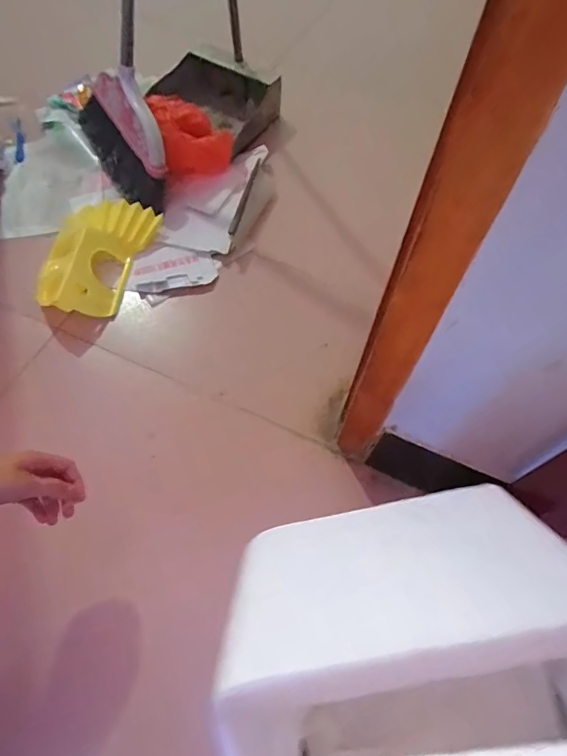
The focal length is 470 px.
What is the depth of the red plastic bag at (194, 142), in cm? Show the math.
Edges: (146, 97), (226, 169)
Physical size ≈ 19.6 cm
Size in the image = sqrt((226 - 146)^2 + (169 - 97)^2) = 108 px
Depth = focal length * physical size / size in the image = 470 * 19.6 / 108 = 85.3 cm
